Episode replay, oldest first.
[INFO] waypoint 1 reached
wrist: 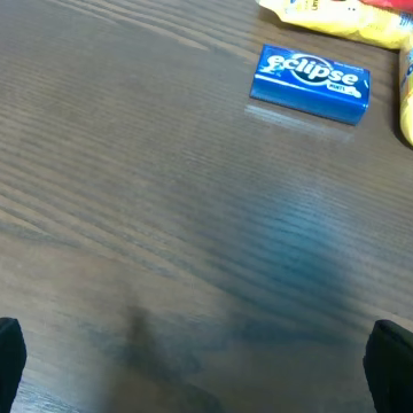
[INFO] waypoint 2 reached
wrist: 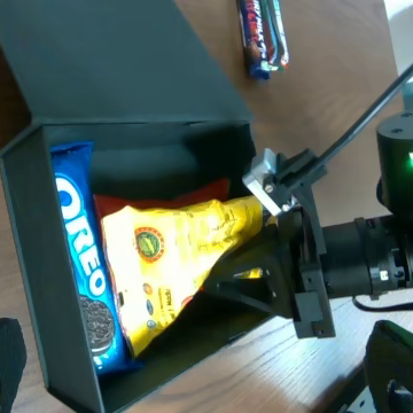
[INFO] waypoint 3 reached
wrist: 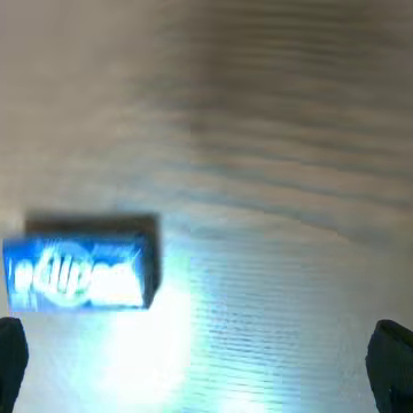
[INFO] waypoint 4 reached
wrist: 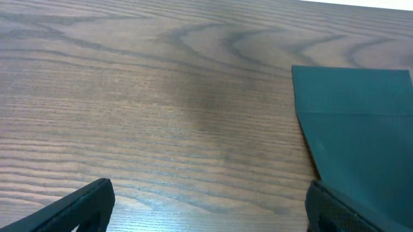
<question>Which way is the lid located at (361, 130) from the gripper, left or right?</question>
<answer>right</answer>
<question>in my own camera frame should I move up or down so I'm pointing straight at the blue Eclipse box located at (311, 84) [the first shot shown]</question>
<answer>up</answer>
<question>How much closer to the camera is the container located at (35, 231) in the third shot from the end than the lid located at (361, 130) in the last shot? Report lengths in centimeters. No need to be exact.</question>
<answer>6 centimetres</answer>
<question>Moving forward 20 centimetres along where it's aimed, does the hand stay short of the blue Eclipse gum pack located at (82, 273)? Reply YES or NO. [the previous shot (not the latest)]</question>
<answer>NO</answer>
